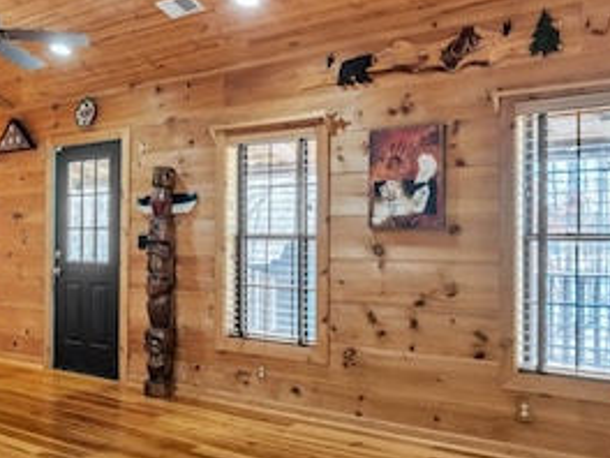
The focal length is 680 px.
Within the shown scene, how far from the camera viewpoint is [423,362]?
15.0 ft

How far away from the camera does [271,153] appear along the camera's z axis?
5.29m

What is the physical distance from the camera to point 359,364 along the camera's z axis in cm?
480

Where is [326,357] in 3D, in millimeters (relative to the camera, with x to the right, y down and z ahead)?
(123, 907, 4922)

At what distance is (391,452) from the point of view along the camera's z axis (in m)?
4.28

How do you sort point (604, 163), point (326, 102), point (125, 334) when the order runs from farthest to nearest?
1. point (125, 334)
2. point (326, 102)
3. point (604, 163)

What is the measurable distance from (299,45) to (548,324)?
8.13 feet

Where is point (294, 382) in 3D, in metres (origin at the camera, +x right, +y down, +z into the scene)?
(-0.11, 1.13, 5.07)

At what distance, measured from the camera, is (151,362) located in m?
5.47

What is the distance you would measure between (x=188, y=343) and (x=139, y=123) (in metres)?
1.95

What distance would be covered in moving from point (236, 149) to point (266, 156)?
0.89 ft

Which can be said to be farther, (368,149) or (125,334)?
(125,334)

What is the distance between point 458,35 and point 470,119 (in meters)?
0.52

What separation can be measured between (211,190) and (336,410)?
194 centimetres

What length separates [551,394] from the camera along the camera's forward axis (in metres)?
4.19

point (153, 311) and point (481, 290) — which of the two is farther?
point (153, 311)

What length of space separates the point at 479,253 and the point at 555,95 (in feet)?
3.29

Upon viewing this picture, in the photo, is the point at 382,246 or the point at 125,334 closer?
the point at 382,246

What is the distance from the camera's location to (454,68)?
14.7 ft

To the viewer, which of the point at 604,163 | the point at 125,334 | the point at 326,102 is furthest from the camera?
the point at 125,334

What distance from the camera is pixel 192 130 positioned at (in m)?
5.56

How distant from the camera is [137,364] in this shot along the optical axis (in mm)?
5851

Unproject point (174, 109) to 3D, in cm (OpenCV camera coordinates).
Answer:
(-112, -100, 565)
